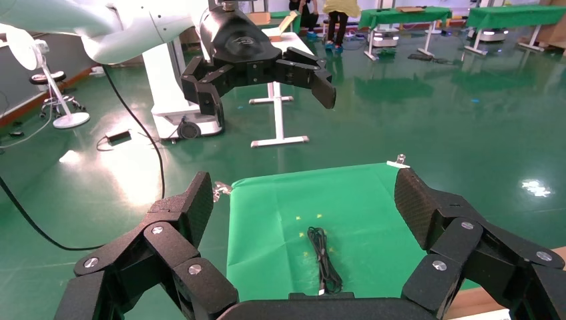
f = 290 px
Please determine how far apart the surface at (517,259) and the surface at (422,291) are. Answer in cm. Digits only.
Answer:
3.8
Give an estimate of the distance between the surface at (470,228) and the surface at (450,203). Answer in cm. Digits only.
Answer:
1.9
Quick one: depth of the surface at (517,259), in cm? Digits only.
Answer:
8.7
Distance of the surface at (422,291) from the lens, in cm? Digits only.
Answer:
7.2
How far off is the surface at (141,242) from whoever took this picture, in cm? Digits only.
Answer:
10.0
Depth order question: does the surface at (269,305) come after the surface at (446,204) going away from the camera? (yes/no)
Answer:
No
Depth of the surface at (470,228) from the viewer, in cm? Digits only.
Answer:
9.7
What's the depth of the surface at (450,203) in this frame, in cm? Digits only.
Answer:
11.4
